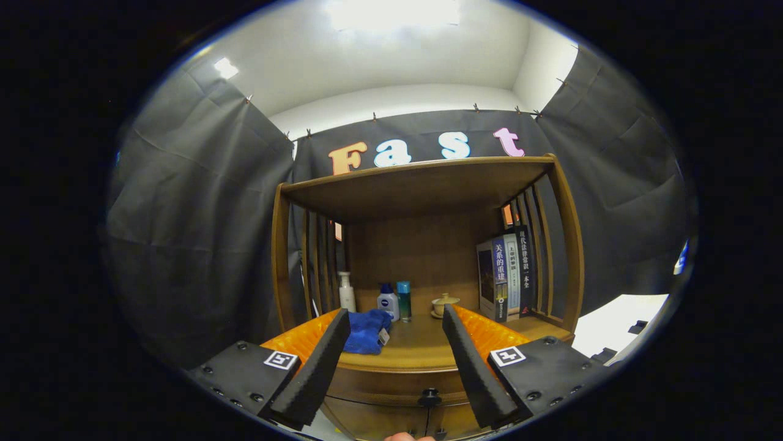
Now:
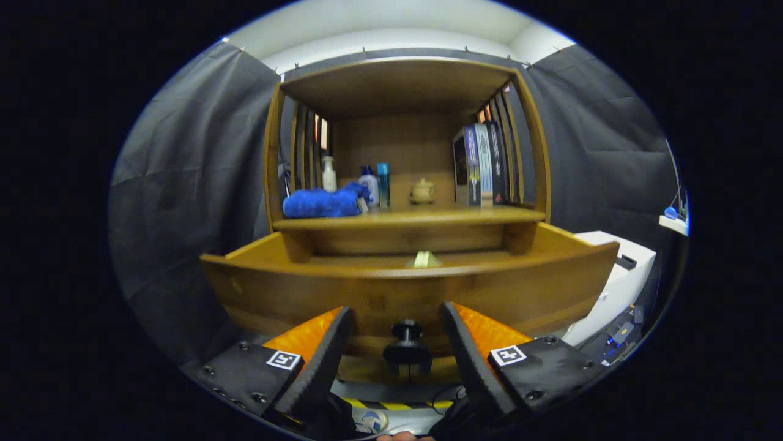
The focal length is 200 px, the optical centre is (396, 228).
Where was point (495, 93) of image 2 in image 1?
[526, 187]
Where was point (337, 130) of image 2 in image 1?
[352, 233]
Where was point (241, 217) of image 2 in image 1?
[254, 303]
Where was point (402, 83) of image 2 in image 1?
[422, 191]
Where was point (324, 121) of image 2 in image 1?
[337, 226]
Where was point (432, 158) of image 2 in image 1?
[454, 263]
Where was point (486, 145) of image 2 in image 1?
[515, 259]
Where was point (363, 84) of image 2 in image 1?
[378, 193]
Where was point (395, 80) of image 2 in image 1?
[414, 188]
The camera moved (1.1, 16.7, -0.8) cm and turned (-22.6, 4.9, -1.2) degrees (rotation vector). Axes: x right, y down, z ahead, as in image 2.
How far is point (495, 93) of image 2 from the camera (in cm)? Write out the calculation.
Match in image 1: (526, 187)
Lens distortion: too large to triangulate
Depth by eye ≈ 38.7 cm
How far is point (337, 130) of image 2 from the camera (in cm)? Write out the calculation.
Match in image 1: (352, 233)
Lens distortion: too large to triangulate
Depth by eye ≈ 64.4 cm
